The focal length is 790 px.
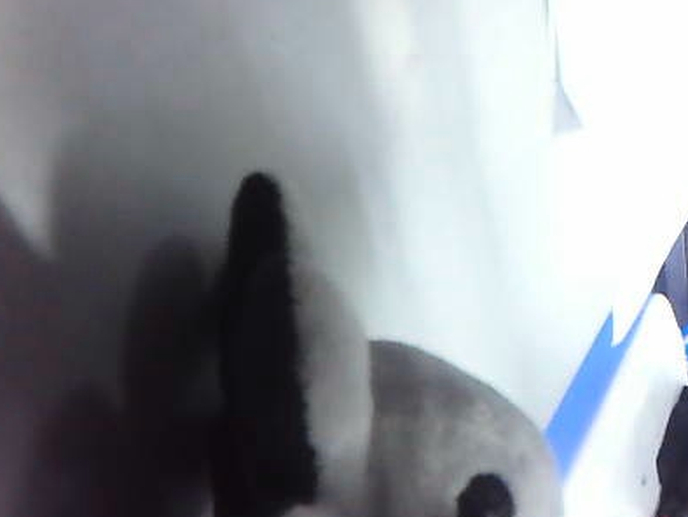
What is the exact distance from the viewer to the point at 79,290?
0.415 feet

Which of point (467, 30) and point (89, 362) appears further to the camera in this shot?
point (467, 30)

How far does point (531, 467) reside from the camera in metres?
0.123

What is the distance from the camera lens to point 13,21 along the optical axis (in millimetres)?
113

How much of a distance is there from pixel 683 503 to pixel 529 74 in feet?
0.795

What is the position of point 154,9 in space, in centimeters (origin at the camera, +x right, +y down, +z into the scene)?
(-3.0, -4.0, 12.9)

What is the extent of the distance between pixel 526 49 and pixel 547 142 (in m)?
0.034

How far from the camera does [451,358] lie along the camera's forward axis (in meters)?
0.219

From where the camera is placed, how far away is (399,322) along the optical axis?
197mm

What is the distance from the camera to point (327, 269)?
17.2 centimetres

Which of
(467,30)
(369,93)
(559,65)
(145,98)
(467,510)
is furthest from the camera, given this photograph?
(559,65)

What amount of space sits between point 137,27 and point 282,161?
0.039 m

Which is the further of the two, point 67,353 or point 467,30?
point 467,30

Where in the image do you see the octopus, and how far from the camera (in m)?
(442, 489), 0.110 m

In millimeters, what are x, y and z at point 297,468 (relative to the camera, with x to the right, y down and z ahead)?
(-6, 26, 101)

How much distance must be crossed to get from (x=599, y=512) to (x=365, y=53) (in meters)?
0.240

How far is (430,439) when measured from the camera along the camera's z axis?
0.113 m

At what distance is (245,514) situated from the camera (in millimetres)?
98
